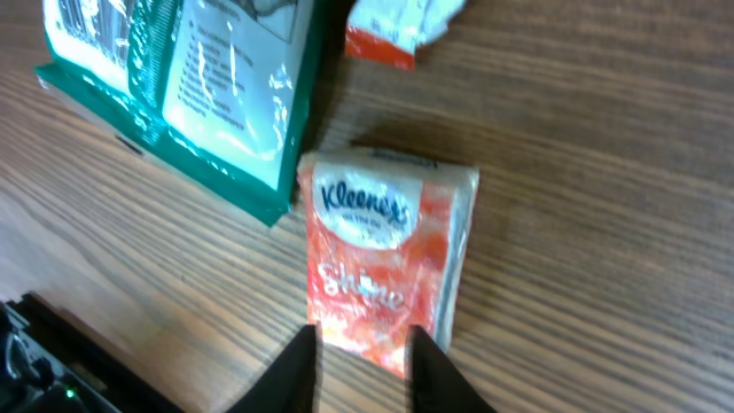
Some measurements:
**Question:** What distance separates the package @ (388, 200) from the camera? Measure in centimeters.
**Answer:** 10.8

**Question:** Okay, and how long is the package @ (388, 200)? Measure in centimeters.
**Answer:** 7.5

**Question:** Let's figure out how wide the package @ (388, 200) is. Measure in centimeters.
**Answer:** 5.1

